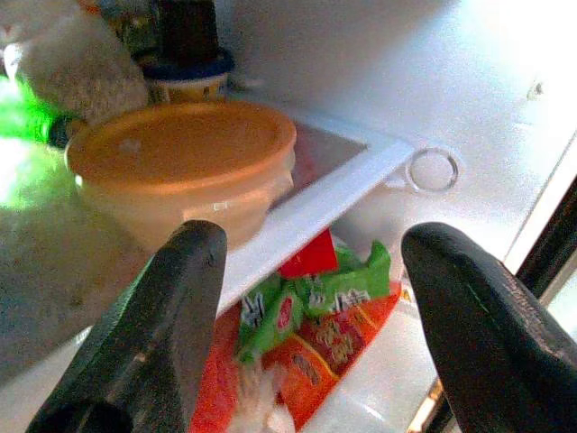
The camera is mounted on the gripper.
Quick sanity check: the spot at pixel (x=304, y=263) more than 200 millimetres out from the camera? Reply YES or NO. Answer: YES
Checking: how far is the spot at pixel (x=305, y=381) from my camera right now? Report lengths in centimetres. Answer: ~38.7 centimetres
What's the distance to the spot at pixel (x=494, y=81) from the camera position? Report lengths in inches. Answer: ~11.6 inches
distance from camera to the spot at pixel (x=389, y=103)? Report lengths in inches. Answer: ~13.8 inches
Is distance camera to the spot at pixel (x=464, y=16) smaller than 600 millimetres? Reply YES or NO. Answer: YES
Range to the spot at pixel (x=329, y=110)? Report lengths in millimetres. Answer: ~392 millimetres
